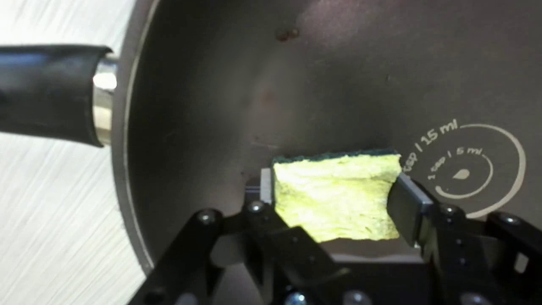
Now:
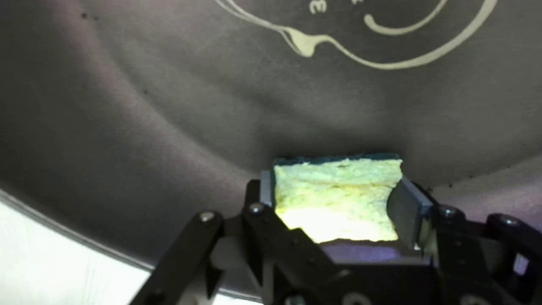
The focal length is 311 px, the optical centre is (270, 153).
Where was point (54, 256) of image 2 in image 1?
out of view
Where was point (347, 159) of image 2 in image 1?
moved
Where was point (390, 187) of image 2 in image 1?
moved
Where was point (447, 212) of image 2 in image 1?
on the gripper
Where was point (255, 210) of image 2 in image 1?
on the gripper
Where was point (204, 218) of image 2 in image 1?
on the gripper
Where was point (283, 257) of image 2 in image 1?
on the gripper
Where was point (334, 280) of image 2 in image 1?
on the gripper
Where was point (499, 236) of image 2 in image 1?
on the gripper
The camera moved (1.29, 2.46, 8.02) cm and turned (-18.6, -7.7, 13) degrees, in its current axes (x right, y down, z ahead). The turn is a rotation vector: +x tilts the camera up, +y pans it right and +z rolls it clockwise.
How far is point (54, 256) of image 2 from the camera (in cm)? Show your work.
Same point in image 1: out of view, so can't triangulate
Depth ~ 32.1 cm
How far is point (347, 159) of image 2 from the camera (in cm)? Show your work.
Same point in image 1: it moved, so can't triangulate
Depth ~ 15.1 cm
